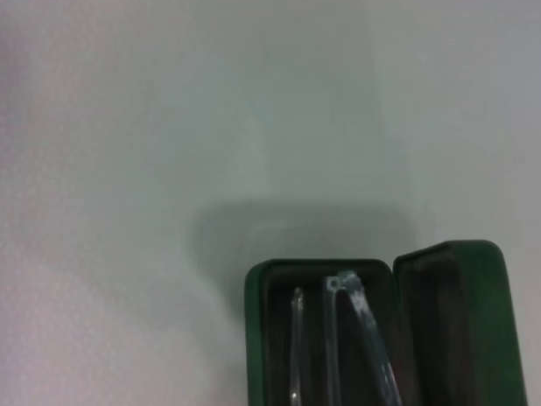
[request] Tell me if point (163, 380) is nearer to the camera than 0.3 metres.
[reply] Yes
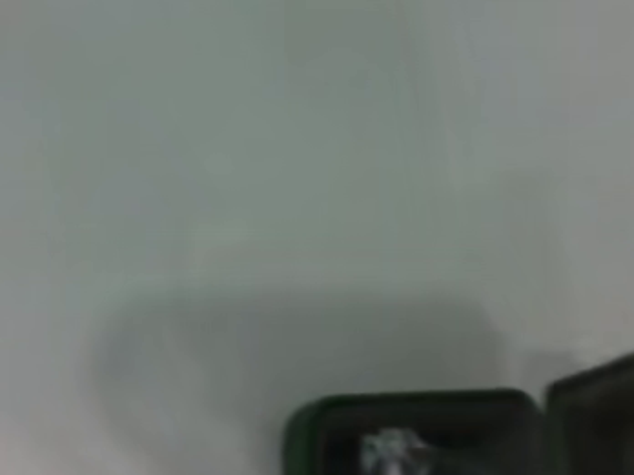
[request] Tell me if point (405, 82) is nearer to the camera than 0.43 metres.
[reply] Yes
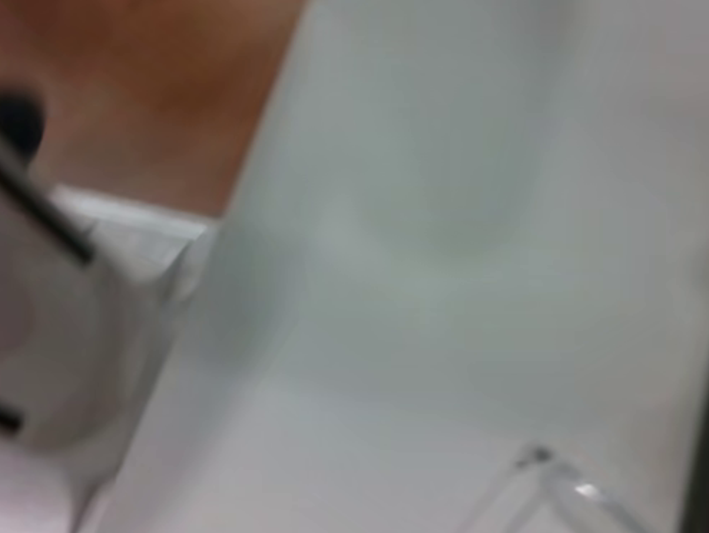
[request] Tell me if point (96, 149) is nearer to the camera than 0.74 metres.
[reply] No
